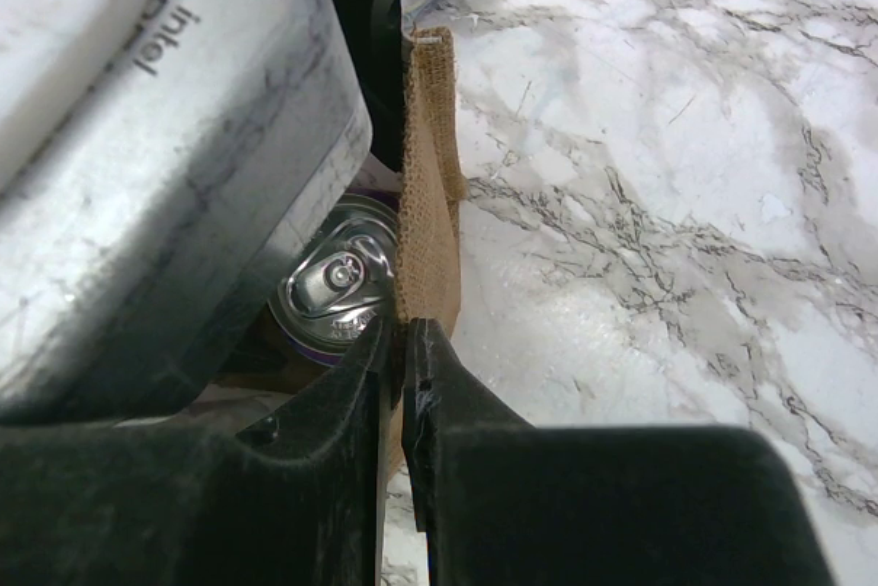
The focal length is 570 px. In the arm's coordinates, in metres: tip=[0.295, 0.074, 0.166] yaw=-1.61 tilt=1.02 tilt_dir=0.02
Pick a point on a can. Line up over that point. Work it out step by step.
Can: pixel (340, 284)
Where the gripper would land: (436, 332)
Offset right in the picture ≈ -0.025 m
Offset up in the picture ≈ 0.015 m
Picture right, in the arm's axes = (cos(yaw), sin(yaw)) = (cos(-1.61), sin(-1.61)) = (-0.039, -0.999)
Picture up, in the arm's axes = (-sin(yaw), cos(yaw)) = (0.999, -0.039)
Move = offset right · picture right + offset up · picture up = -0.025 · (-0.039, -0.999) + 0.015 · (0.999, -0.039) = (0.016, 0.024) m
Target = tip + move = (0.295, 0.074) + (0.016, 0.024) = (0.311, 0.098) m
Distance to move = √(0.016² + 0.024²) = 0.029 m
Already lined up (within 0.02 m)? 0.029 ≥ 0.02, so no
